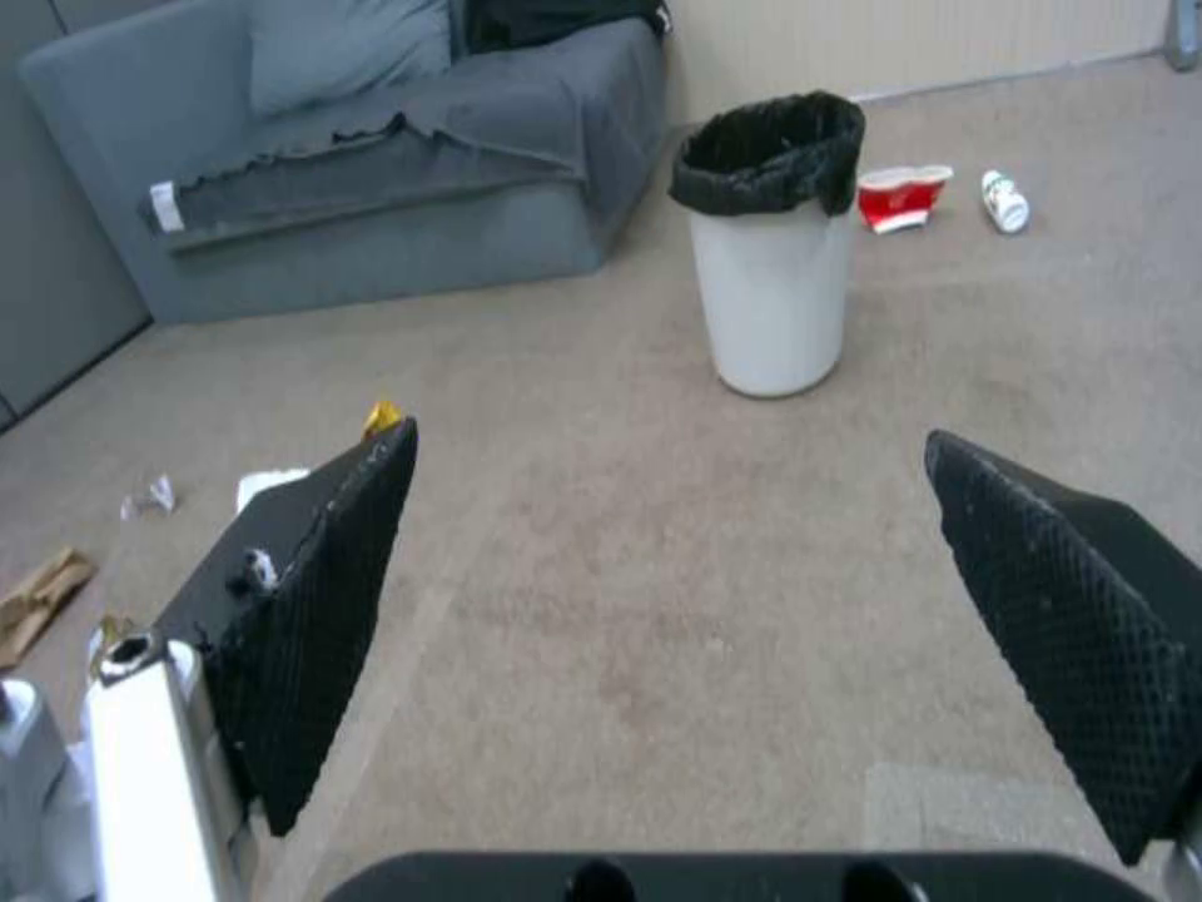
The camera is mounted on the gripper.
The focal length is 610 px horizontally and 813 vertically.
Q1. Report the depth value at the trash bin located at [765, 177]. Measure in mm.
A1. I'd estimate 734 mm.

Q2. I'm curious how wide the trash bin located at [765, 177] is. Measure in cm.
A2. 21 cm, roughly.

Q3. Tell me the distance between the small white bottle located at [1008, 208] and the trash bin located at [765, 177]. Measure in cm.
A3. Straight line: 57 cm.

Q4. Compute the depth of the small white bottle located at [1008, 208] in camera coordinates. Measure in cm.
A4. Its depth is about 102 cm.

